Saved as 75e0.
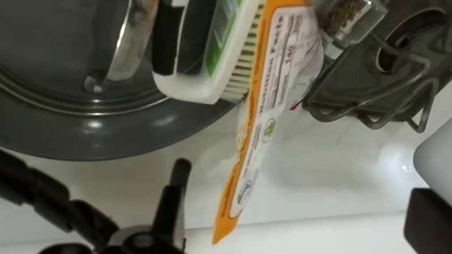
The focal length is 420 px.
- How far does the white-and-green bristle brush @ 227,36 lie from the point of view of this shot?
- 0.240 meters
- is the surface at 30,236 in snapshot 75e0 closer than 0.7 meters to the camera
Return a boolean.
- True
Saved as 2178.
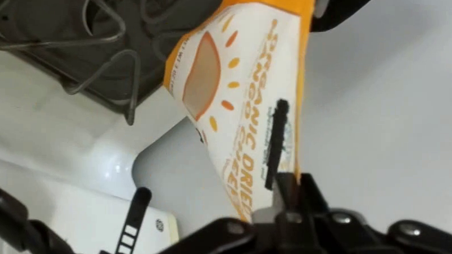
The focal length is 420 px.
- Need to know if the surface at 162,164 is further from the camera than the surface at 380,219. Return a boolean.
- True
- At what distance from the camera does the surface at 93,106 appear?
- 0.532 meters
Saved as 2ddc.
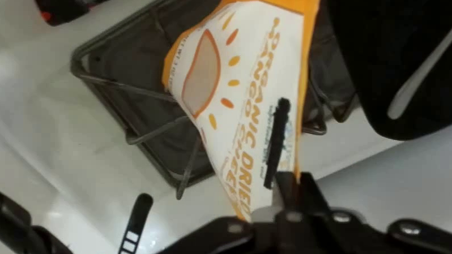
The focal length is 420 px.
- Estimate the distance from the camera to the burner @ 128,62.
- 0.450 meters
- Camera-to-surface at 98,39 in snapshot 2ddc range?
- 0.430 meters
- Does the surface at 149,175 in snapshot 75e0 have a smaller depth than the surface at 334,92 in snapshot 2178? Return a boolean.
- True
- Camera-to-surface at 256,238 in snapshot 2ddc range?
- 0.122 meters
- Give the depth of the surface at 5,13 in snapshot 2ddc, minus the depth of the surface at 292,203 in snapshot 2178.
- 0.267 meters
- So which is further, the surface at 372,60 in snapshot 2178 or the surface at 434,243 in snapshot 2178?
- The surface at 372,60 in snapshot 2178
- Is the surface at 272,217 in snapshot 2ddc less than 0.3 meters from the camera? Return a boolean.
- True
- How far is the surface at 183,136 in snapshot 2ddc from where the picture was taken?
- 0.482 meters
